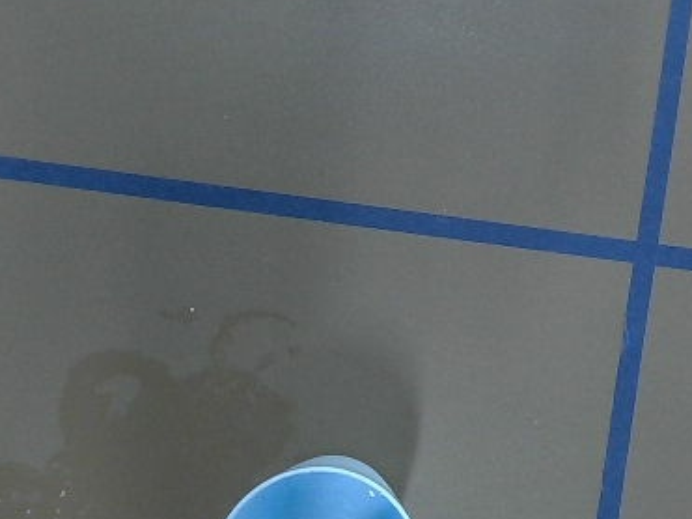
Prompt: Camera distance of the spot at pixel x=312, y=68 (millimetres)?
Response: 394 mm

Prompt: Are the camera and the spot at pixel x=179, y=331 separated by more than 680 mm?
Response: nope

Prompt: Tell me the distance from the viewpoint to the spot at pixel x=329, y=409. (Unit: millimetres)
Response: 387 mm

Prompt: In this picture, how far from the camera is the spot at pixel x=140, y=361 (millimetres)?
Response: 392 mm

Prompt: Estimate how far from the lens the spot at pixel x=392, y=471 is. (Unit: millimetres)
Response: 385 mm

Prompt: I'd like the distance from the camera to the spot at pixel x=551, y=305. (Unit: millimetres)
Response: 383 mm

